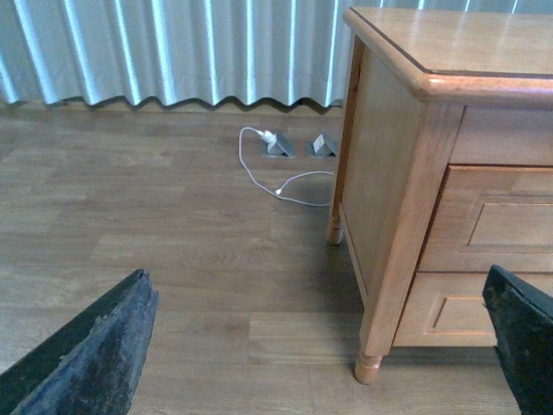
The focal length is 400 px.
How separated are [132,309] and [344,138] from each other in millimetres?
730

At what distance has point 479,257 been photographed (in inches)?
19.32

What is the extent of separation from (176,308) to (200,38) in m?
1.110

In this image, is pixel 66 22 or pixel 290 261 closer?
pixel 290 261

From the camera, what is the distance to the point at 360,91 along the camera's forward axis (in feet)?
2.215

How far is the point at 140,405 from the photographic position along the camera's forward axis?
0.628m

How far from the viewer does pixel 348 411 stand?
2.059 feet

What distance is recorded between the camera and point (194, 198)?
112.8cm

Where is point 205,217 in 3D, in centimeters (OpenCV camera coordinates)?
(-18.6, 2.6, 105.2)

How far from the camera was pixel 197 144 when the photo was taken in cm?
142.1

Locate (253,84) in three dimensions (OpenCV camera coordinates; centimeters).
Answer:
(-9.2, -49.9, 162.7)

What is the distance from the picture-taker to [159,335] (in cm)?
74.1

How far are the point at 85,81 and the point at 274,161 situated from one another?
0.851 meters

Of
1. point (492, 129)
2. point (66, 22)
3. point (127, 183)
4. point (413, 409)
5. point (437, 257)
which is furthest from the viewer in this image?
point (66, 22)

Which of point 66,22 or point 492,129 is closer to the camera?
point 492,129

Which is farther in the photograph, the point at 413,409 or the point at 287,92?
the point at 287,92

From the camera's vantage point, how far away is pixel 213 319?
0.778 m

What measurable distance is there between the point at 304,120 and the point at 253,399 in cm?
120.6

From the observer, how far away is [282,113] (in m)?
1.693

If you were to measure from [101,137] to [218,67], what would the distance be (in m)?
0.523

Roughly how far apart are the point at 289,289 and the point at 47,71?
1.368 meters

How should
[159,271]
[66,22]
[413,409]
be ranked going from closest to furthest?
[413,409]
[159,271]
[66,22]

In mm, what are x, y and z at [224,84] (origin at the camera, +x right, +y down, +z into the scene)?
(-213, -504, 1643)
